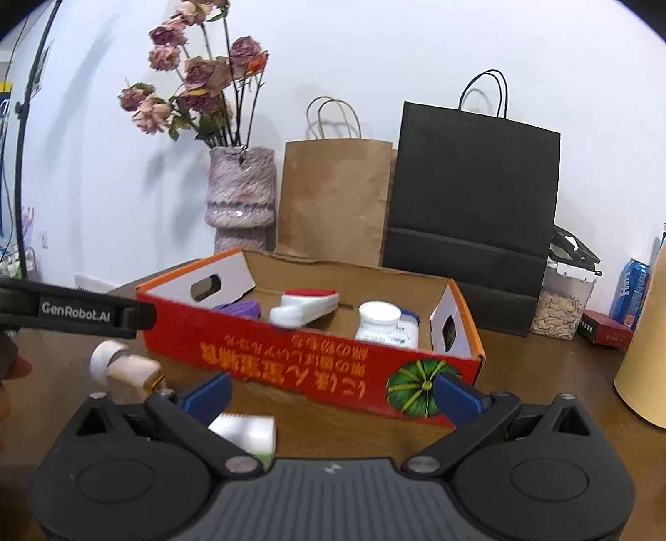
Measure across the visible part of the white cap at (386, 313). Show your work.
True size ≈ 4.2 cm
Opposite edges: (359, 312), (401, 314)
Size in the image = √((401 − 359)² + (314 − 312)²) = 42 px
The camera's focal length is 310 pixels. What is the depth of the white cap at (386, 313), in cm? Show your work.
Depth = focal length × true size / size in the image = 310 × 4.2 / 42 = 31.0 cm
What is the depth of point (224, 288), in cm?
42.1
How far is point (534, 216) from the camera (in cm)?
37.4
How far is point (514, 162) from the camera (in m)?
0.364
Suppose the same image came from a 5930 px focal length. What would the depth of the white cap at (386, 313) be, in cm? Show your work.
Depth = focal length × true size / size in the image = 5930 × 4.2 / 42 = 593.0 cm
